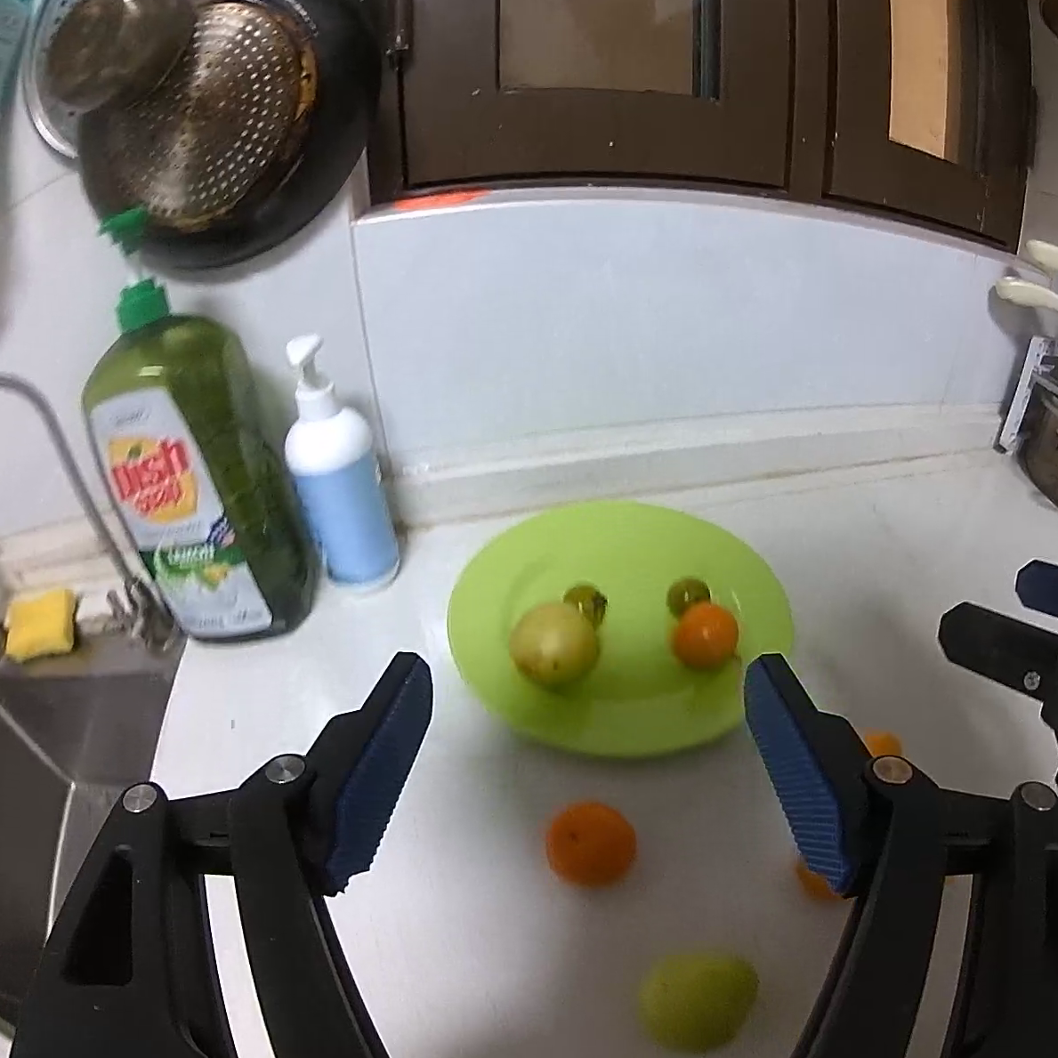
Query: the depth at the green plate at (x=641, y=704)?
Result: 299 mm
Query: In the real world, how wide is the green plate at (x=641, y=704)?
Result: 217 mm
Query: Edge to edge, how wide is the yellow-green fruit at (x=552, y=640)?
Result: 46 mm
